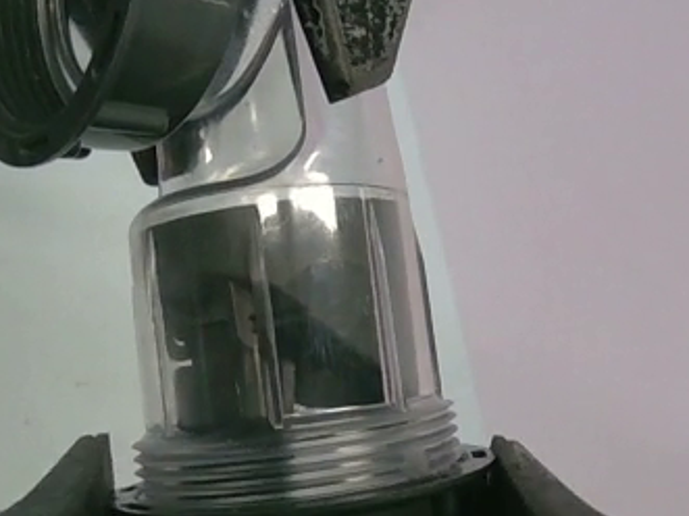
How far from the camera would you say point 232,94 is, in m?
Roughly 0.135 metres.
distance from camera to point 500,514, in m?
0.115 metres, roughly.
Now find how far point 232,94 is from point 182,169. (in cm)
approx 1.5 centimetres
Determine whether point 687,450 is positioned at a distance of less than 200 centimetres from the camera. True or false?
true
